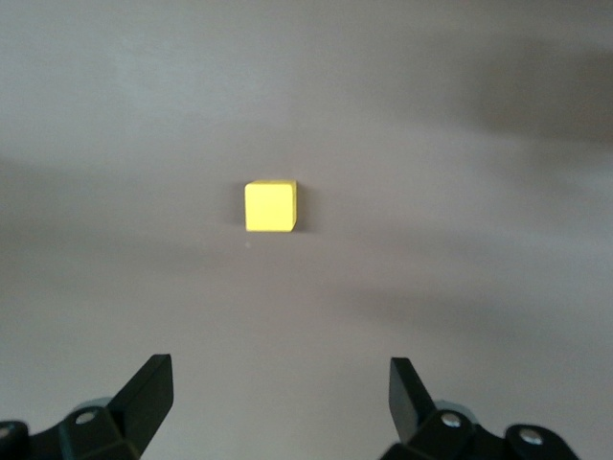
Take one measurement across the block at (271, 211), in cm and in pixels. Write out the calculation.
Real size ≈ 5.5 cm
Endpoints: (271, 180), (271, 232)
Size in pixels = 232 − 180 = 52 px
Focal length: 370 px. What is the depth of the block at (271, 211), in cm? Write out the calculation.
Distance from the camera = focal length × real size / size in pixels = 370 × 5.5 / 52 = 39.1 cm
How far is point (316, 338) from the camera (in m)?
0.471
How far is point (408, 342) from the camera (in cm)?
46.3
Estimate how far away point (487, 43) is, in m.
0.386
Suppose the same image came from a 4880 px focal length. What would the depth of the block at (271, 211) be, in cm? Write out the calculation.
Distance from the camera = focal length × real size / size in pixels = 4880 × 5.5 / 52 = 516.2 cm
